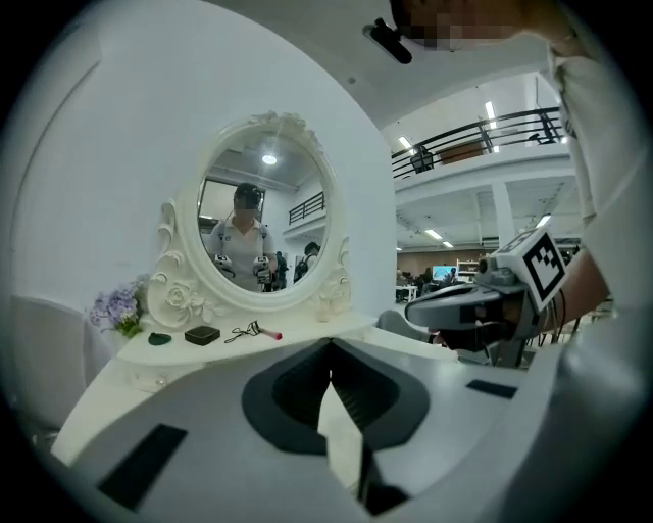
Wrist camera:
(1) Compute the depth of the spot at pixel (405, 194) in camera coordinates.
Solution: 256.6 centimetres
(2) Checking: how far is the spot at pixel (244, 250) from my camera right now?
Solution: 42.6 centimetres
(3) Depth-wise, the spot at pixel (431, 307) or the spot at pixel (330, 131): which comes first?
Solution: the spot at pixel (431, 307)
(4) The spot at pixel (235, 280) from the spot at pixel (330, 131), distance?
Solution: 73.8 centimetres
(5) Which object, the spot at pixel (317, 246) or the spot at pixel (219, 207), has more distance to the camera?
Solution: the spot at pixel (317, 246)
(6) Tell me if the spot at pixel (235, 280) is beyond 60 centimetres from the camera.
Solution: no
(7) What is the direct line distance between the spot at pixel (219, 207) and the spot at pixel (431, 307)?
Solution: 51.7 centimetres
